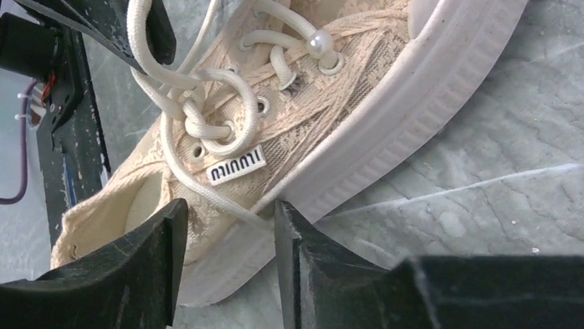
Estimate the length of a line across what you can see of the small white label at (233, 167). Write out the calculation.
Real size ~ 2.3 cm
Opposite edges: (208, 179), (263, 155)
Size in pixels = sqrt((263 - 208)**2 + (179 - 155)**2) = 60 px
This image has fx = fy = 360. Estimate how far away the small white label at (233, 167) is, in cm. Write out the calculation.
Depth = focal length * real size / size in pixels = 360 * 2.3 / 60 = 13.8 cm
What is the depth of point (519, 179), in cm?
12.5
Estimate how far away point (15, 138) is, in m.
0.526
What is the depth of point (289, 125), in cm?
13.2
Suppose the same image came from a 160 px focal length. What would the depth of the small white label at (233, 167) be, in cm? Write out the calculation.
Depth = focal length * real size / size in pixels = 160 * 2.3 / 60 = 6.1 cm
